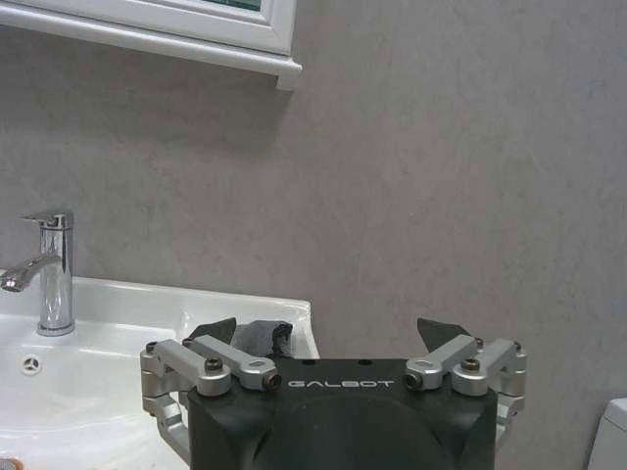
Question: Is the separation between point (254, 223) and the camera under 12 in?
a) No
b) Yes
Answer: a

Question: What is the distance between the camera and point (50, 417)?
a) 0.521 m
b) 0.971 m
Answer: a

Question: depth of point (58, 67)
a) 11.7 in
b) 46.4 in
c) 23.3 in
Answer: c

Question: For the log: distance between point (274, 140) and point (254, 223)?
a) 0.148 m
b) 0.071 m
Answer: a

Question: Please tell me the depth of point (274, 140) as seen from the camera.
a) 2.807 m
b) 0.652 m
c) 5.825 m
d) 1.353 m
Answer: b

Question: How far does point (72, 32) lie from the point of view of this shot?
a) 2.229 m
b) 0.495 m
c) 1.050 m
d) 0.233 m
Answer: b

